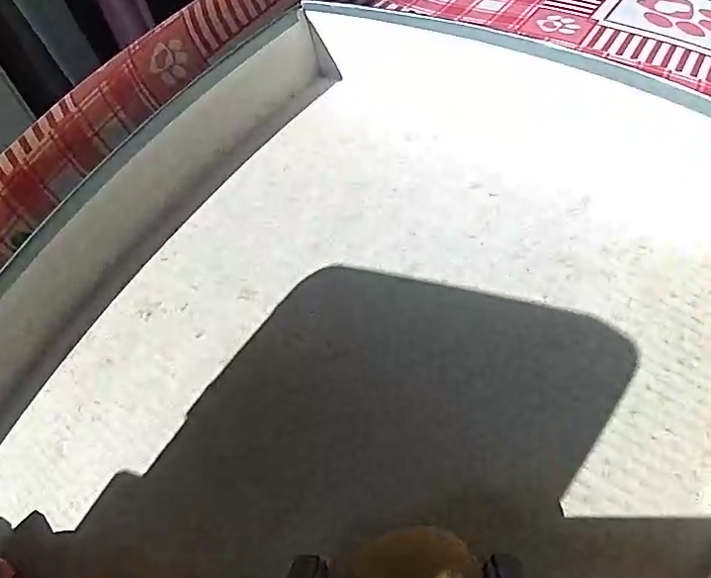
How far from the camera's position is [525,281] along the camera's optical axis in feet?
0.53

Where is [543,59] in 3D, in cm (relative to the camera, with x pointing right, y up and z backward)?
(5.9, 7.8, -18.4)

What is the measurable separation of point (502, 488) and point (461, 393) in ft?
0.09

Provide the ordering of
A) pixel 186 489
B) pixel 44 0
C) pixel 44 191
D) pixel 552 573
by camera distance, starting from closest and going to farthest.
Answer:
pixel 552 573 → pixel 186 489 → pixel 44 191 → pixel 44 0

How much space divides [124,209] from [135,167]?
14mm

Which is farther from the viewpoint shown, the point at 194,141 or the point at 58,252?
the point at 194,141

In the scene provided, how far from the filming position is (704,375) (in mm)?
133

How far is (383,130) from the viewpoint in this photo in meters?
0.21

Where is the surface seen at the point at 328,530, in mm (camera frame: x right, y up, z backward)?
(-7, -54, -131)

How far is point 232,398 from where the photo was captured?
0.520ft

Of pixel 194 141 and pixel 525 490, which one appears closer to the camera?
pixel 525 490

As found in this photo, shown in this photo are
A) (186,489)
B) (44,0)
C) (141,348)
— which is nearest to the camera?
(186,489)

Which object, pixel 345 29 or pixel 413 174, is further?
pixel 345 29

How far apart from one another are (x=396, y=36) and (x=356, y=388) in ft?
0.45

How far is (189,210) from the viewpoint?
0.695 ft

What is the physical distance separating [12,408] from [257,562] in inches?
4.22

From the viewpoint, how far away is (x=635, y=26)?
242mm

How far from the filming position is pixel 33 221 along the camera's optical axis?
19.9cm

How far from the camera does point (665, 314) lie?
146 millimetres

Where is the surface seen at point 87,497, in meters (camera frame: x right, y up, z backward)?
(-0.075, -0.054, -0.150)

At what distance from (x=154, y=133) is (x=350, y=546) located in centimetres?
14.6

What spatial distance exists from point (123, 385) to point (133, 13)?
48.36 inches

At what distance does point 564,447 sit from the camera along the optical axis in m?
0.13
